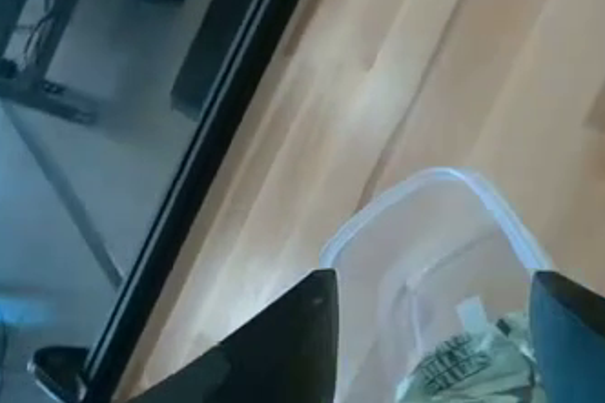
how much distance between gripper fingers and the packet located at (478,391)
Report lengths in centimeters. Roughly is fine. Answer: About 12 centimeters.
